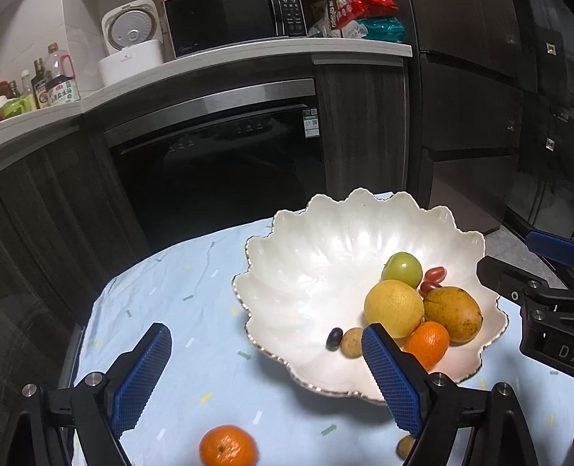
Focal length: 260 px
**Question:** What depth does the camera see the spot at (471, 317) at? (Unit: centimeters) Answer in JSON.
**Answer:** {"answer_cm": 18.4}

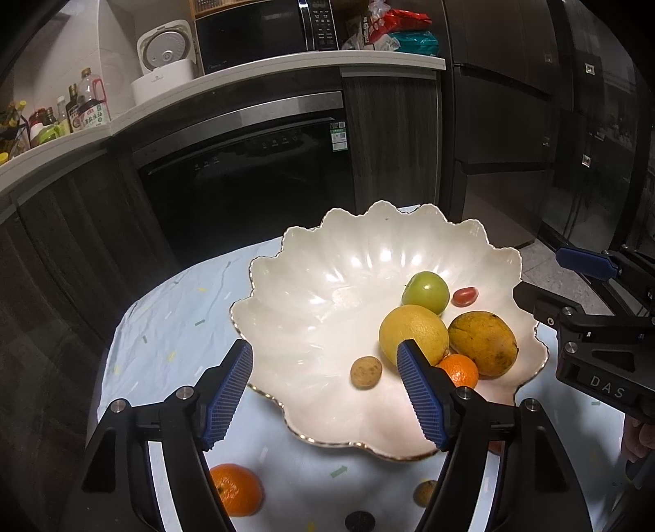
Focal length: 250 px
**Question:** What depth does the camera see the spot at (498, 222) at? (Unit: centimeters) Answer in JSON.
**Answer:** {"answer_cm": 82.5}

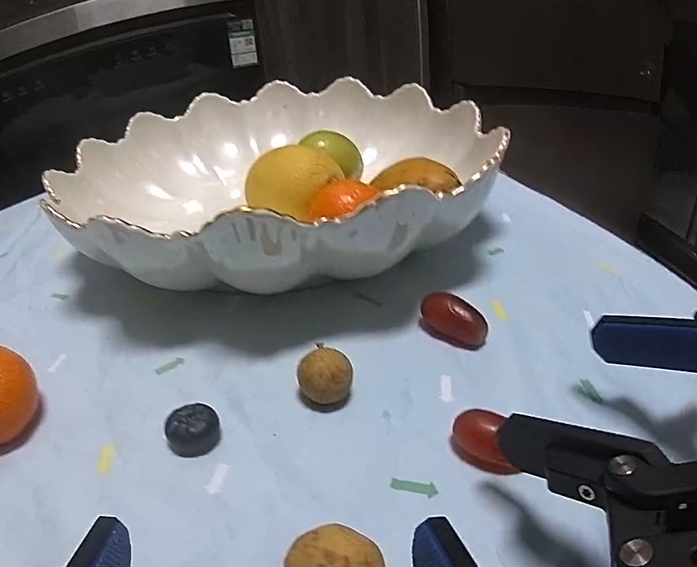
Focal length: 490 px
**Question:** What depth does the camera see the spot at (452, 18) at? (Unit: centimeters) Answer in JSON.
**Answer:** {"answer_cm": 80.3}

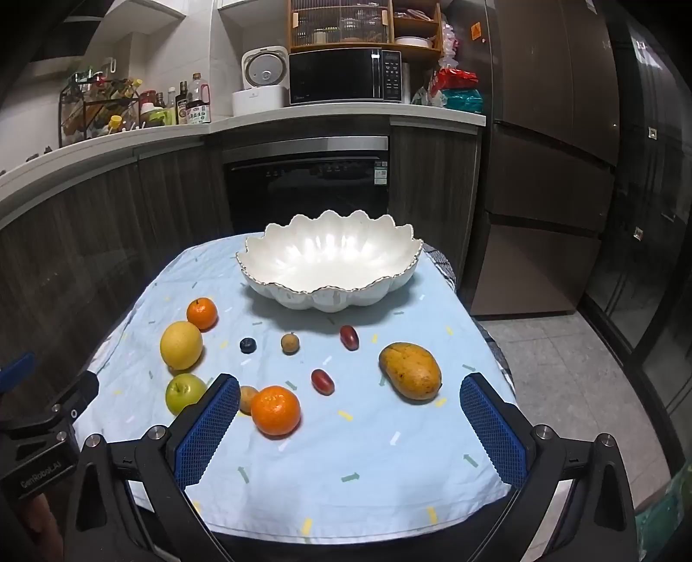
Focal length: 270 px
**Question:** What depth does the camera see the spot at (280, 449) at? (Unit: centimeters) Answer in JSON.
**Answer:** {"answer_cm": 19.9}

